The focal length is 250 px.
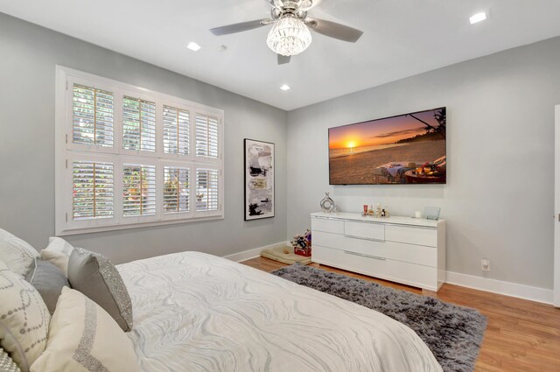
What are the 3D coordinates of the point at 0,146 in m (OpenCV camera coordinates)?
(-2.43, -0.34, 2.16)

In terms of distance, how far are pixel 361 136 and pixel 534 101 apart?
190 centimetres

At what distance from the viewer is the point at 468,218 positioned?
3041mm

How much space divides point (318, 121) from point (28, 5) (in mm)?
3734

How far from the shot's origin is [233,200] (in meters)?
4.02

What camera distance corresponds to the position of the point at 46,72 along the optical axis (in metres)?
2.39

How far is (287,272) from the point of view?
3383 mm

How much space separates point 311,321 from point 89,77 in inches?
123

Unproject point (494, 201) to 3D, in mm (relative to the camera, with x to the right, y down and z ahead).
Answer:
(2496, 183, 2877)

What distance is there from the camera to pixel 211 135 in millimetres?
3689

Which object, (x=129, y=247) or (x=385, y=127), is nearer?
(x=129, y=247)

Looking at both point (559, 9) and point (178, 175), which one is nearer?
point (559, 9)

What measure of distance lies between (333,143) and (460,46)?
6.62 feet

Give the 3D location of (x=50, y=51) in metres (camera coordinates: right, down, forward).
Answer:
(-2.24, -1.31, 2.41)

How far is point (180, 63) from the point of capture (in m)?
3.06

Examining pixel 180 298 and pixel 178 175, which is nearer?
pixel 180 298

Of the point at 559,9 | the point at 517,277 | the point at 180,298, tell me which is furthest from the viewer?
the point at 517,277

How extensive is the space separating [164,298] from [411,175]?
3277mm

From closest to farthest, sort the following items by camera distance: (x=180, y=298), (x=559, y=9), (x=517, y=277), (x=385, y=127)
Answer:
(x=180, y=298), (x=559, y=9), (x=517, y=277), (x=385, y=127)

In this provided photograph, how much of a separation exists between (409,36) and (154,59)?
9.36 feet

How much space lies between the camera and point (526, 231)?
2.71 meters

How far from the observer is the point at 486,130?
2.92m

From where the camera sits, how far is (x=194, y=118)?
3.49 metres
